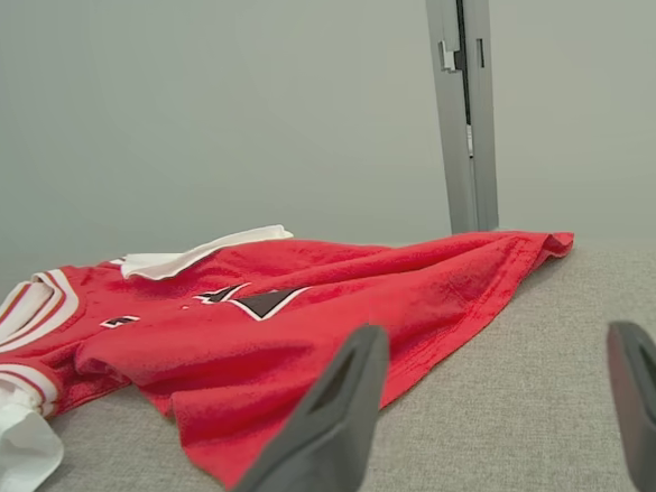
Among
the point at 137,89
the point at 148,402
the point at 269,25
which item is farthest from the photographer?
the point at 137,89

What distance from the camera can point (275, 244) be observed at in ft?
1.506

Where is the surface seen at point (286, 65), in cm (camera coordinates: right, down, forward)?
(-4.9, -24.1, 80.2)

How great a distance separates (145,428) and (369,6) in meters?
0.593

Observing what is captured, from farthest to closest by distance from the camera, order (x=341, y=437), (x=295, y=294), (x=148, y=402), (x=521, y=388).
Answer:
(x=295, y=294), (x=148, y=402), (x=521, y=388), (x=341, y=437)

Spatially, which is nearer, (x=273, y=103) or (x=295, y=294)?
(x=295, y=294)

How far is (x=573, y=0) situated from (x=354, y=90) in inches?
11.95

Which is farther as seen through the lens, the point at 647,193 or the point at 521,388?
the point at 647,193

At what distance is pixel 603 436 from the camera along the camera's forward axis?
23.5cm

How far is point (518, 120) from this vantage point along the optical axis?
0.732 meters

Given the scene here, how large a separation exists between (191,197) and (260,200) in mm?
113

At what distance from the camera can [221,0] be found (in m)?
0.795

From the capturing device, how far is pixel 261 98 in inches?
32.75

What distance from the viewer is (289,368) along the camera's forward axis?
11.96 inches

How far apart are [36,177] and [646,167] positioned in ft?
3.072

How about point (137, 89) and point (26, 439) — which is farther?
point (137, 89)

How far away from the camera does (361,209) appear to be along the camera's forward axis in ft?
2.800

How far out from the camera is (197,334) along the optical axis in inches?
13.24

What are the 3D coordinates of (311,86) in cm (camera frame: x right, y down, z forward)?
(-1.8, -21.5, 80.2)

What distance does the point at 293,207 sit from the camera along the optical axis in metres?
0.891

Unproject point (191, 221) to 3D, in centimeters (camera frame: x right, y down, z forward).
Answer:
(-20.6, -3.6, 96.1)

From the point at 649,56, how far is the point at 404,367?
0.575 metres

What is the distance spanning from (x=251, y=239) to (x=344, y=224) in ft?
1.356
